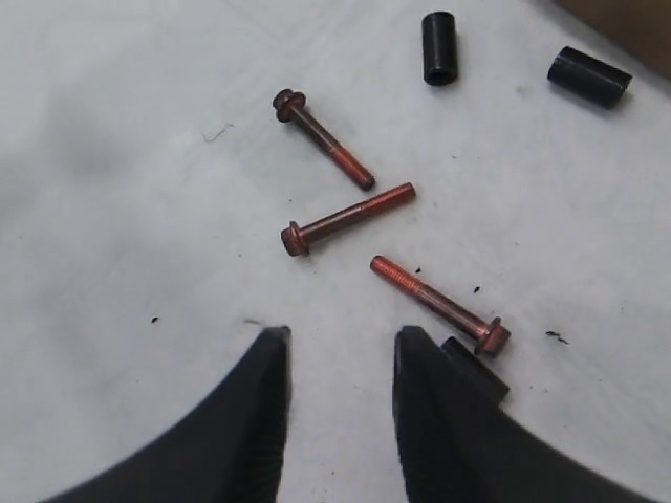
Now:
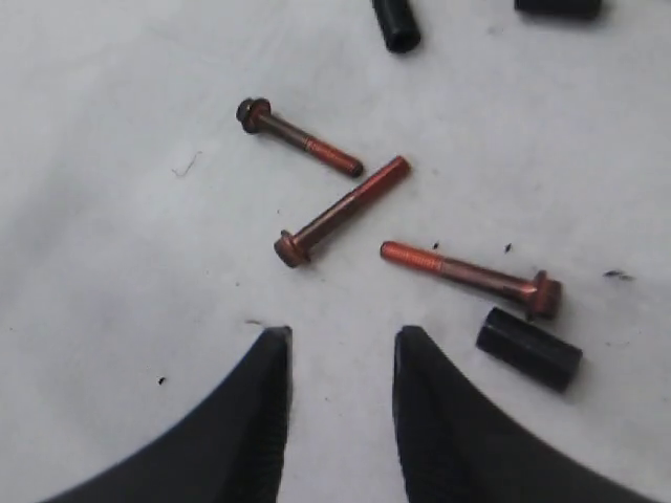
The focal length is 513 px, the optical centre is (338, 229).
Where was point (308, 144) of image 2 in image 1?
[332, 148]
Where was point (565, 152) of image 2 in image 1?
[547, 221]
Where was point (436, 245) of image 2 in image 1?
[419, 270]
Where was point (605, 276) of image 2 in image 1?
[546, 334]
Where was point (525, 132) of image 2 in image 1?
[519, 194]
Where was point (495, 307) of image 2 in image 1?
[452, 336]
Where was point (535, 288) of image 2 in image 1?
[489, 331]
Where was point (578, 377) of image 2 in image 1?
[502, 408]
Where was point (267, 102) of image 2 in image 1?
[304, 96]
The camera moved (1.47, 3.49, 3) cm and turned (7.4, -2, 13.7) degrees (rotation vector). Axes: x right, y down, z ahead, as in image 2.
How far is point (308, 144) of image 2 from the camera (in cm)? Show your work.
Match in image 1: (332, 148)
Lens distortion: small
Corrected for the turn = (332, 148) rotated by (-7.4, 2, -13.7) degrees = (339, 216)
Shift in y = 216 - 144 = 72 px
Pixels from centre = 216 - 229 = -13 px
Depth = (focal length · move down - pixels from centre · move ahead) / shift = (513 · 3.49 - (-13) · 3) / 72 = (1790.37 - (-39)) / 72 = 1829.37 / 72 = 25.4 cm
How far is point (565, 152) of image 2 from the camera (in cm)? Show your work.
Match in image 1: (547, 221)
Lens distortion: small
Corrected for the turn = (547, 221) rotated by (-7.4, 2, -13.7) degrees = (568, 235)
Shift in y = 235 - 152 = 83 px
Pixels from centre = 235 - 229 = 6 px
Depth = (focal length · move down - pixels from centre · move ahead) / shift = (513 · 3.49 - 6 · 3) / 83 = (1790.37 - 18) / 83 = 1772.37 / 83 = 21.4 cm
